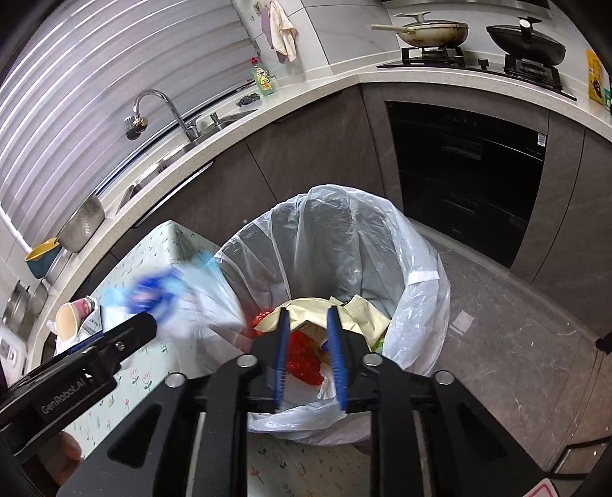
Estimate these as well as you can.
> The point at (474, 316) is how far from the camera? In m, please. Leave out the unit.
0.762
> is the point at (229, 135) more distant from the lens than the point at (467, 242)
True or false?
false
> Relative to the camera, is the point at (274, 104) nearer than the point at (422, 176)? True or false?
true
